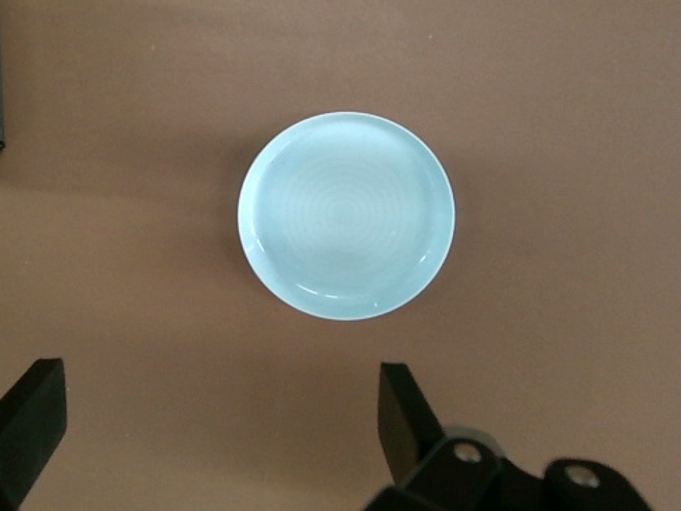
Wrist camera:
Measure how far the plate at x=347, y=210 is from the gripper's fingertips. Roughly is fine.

~323 mm

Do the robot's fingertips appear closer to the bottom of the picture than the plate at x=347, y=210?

yes

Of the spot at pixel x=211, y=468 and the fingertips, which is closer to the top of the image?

the fingertips

